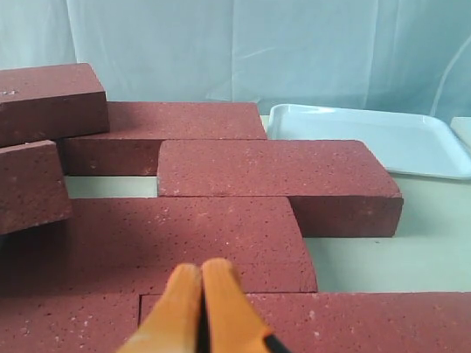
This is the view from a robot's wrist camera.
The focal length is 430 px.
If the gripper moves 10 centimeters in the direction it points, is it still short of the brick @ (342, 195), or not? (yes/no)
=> yes
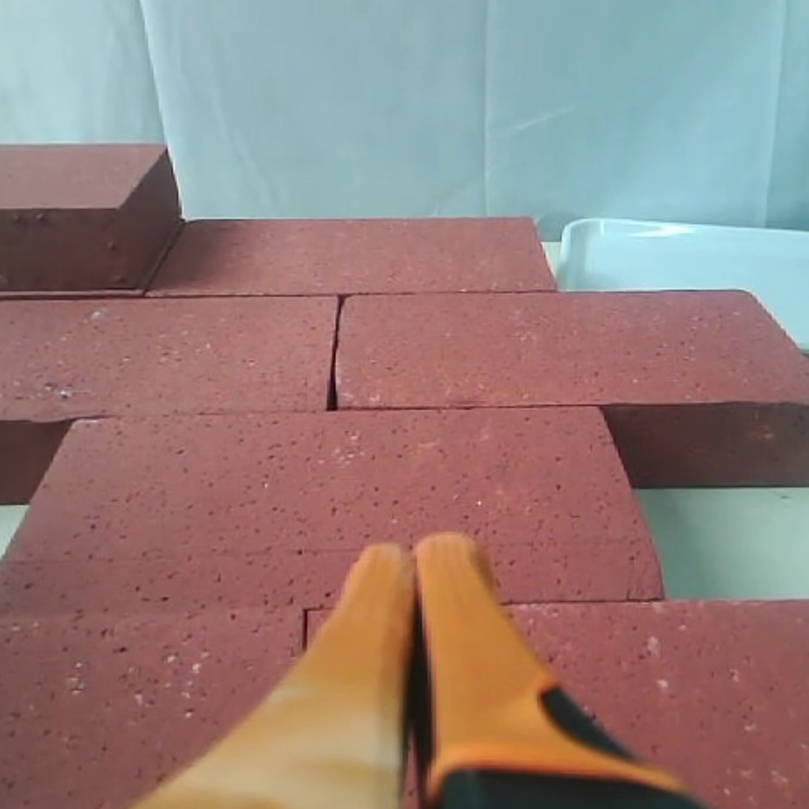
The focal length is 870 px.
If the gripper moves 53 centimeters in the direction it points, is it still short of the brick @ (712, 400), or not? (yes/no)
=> no
